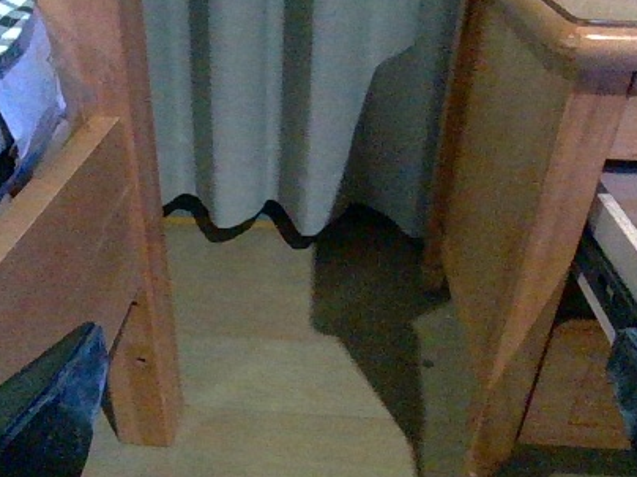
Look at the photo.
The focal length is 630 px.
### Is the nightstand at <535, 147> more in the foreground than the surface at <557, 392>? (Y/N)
Y

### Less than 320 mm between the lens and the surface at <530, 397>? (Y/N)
N

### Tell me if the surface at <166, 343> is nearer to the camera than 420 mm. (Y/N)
N

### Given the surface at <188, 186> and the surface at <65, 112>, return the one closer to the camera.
the surface at <65, 112>

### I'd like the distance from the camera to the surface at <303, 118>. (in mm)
885 mm

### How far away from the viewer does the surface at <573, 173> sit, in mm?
425 mm

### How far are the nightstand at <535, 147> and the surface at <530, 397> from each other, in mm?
229 mm

